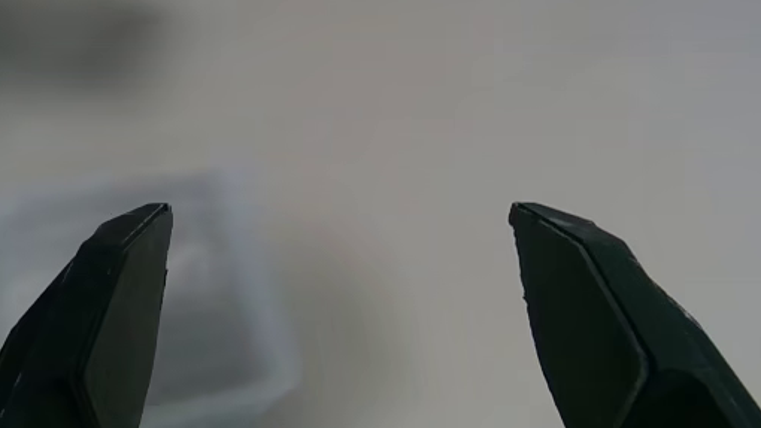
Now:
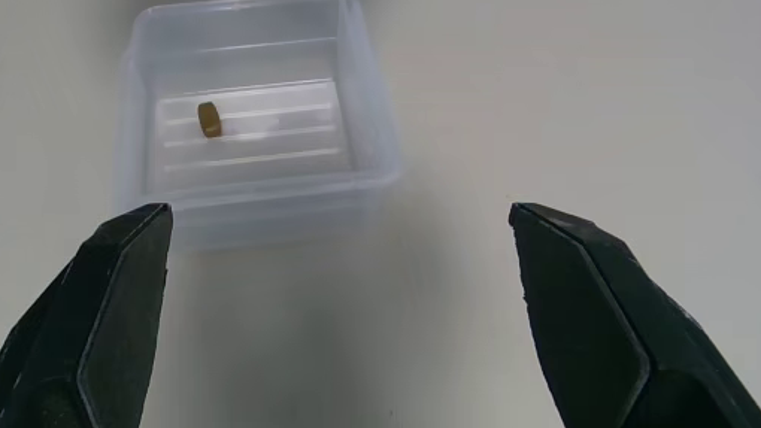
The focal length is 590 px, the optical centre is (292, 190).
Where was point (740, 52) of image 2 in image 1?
[578, 185]
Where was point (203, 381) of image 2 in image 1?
out of view
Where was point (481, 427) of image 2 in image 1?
out of view
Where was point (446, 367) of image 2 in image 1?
out of view
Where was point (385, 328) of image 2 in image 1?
out of view
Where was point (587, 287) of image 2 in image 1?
on the gripper
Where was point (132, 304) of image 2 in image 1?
on the gripper
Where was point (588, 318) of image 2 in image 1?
on the gripper
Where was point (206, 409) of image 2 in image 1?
out of view
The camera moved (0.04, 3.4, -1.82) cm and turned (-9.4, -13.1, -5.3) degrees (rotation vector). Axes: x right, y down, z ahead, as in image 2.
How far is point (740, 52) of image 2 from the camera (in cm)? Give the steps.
In image 1: (578, 185)
Lens distortion: too large to triangulate
Estimated depth ≈ 27.7 cm
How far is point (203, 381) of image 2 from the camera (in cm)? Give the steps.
In image 1: out of view, so can't triangulate
Estimated depth ≈ 20.8 cm
